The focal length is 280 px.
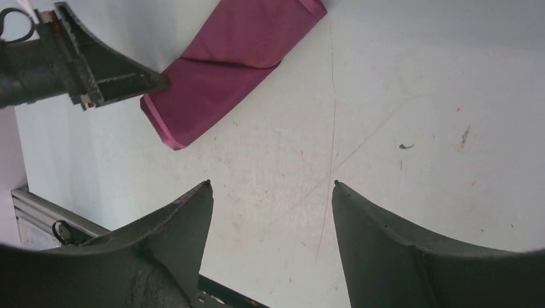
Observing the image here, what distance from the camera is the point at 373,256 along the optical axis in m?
0.087

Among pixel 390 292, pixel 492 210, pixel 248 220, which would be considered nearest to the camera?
pixel 390 292

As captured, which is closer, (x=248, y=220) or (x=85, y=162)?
(x=248, y=220)

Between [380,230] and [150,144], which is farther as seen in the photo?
[150,144]

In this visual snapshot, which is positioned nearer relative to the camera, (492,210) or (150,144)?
(492,210)

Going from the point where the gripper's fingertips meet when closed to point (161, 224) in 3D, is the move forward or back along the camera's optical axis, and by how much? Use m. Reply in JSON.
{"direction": "back", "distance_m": 0.063}

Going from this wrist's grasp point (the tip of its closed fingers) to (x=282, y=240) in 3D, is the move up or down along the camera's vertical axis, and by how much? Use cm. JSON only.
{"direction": "down", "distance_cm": 9.0}

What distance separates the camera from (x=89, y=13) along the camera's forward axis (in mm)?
404

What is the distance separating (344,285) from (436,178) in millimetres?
159

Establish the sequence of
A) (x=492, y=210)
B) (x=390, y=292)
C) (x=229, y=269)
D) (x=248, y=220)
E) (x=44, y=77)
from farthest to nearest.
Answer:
(x=229, y=269)
(x=248, y=220)
(x=44, y=77)
(x=492, y=210)
(x=390, y=292)

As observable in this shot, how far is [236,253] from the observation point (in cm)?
38.0

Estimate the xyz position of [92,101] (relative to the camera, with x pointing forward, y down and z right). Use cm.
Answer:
(28.3, -5.5, -18.8)

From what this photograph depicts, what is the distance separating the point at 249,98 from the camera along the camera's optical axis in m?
0.316

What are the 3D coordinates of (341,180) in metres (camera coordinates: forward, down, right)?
(0.289, 0.028, 0.069)

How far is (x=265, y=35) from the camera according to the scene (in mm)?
267

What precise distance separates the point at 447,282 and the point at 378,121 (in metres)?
0.224

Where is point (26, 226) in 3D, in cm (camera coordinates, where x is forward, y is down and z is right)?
(66.8, 17.6, -60.6)

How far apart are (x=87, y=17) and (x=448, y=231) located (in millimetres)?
542

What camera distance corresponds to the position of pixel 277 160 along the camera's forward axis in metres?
0.317

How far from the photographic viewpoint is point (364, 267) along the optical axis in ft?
0.312

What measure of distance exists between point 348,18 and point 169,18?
22.2 cm

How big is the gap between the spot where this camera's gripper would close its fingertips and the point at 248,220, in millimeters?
220

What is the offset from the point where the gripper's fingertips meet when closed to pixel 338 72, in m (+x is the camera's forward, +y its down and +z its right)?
(0.116, -0.096, 0.063)

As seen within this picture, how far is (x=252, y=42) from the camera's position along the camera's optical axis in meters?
0.275

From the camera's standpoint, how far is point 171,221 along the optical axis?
9.0 centimetres

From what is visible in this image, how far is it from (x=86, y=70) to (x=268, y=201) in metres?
0.239

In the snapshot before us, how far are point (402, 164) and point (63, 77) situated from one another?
336 millimetres
